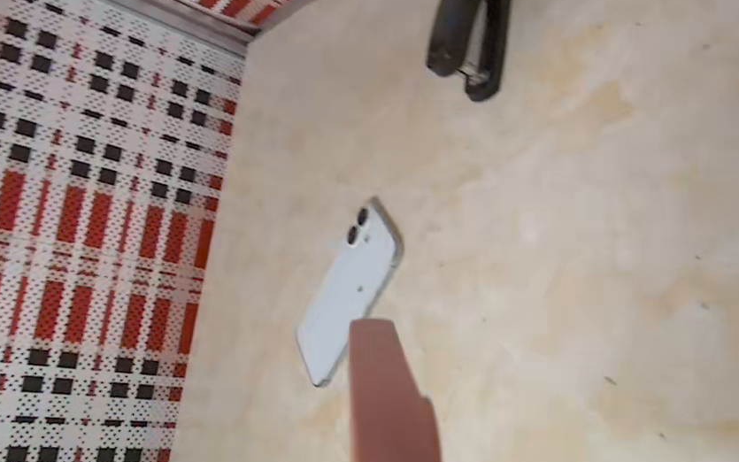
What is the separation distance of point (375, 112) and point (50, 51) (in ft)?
1.603

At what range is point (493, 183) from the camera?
39.1 centimetres

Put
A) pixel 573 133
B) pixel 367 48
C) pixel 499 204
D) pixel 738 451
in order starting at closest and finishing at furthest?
pixel 738 451
pixel 573 133
pixel 499 204
pixel 367 48

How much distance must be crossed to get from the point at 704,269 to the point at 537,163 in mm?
121

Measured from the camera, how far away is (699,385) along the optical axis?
26.0cm

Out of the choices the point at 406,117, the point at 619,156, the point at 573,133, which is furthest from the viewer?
the point at 406,117

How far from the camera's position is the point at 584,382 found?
1.008ft

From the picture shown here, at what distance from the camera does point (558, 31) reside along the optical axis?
372 millimetres

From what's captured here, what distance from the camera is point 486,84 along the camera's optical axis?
0.406 m

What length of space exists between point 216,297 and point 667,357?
0.581 m

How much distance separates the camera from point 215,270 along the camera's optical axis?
2.531 feet

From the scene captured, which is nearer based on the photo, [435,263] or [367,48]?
[435,263]

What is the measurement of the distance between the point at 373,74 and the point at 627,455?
14.71 inches

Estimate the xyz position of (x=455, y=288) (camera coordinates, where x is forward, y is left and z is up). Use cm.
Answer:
(40.2, -5.9, -3.6)

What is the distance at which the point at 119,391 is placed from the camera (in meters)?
0.801

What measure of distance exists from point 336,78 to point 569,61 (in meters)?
0.297

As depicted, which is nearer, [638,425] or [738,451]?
[738,451]

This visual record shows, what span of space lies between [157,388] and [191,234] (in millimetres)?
203

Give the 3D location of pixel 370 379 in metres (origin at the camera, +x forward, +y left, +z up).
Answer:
(0.092, 0.000, -0.021)

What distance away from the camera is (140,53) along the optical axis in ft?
2.731

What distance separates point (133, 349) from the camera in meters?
0.813

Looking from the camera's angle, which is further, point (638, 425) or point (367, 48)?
point (367, 48)

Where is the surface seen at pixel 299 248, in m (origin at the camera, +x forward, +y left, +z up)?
(0.596, 0.068, -0.016)
